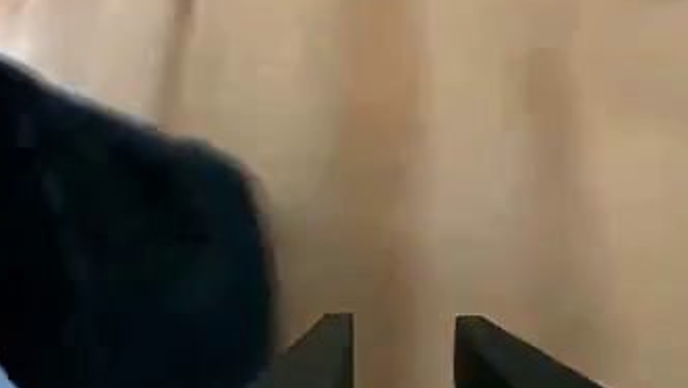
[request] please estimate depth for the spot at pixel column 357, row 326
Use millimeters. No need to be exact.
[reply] Estimated at 189 mm.
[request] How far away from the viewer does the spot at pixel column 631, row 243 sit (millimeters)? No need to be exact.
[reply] Maybe 175 mm.
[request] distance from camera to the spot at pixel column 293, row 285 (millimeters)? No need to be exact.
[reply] Close to 201 mm.
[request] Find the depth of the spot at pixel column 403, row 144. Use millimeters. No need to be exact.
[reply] Around 209 mm.
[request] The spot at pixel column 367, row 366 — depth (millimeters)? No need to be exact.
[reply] About 183 mm from the camera.
